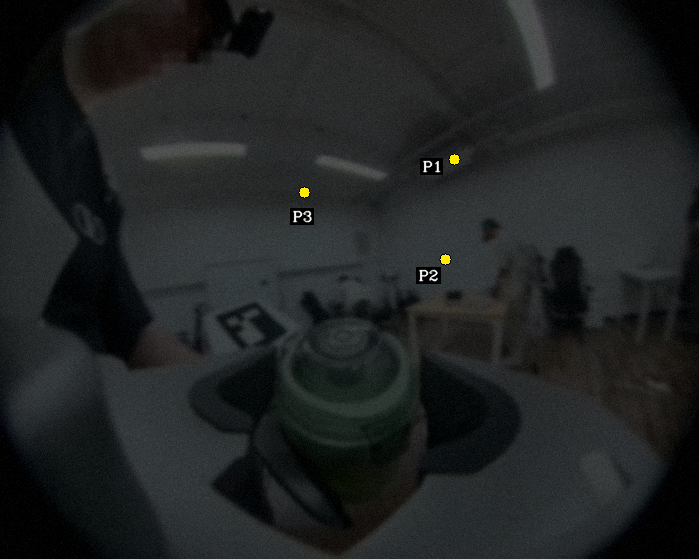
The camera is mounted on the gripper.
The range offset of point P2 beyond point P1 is 3ft.
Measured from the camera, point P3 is 11ft away.
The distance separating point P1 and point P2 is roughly 6ft.
